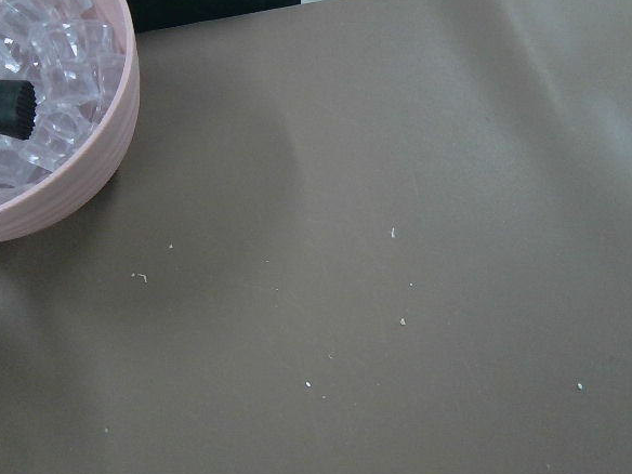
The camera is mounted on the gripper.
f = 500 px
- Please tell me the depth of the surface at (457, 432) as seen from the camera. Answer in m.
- About 0.297 m
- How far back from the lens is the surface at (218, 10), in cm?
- About 39.5 cm
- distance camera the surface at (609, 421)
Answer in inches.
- About 11.8 in
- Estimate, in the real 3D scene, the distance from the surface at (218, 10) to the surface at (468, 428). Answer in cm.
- About 35.0 cm
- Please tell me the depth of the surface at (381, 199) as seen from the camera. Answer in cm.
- About 34.6 cm
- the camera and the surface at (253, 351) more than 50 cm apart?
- No
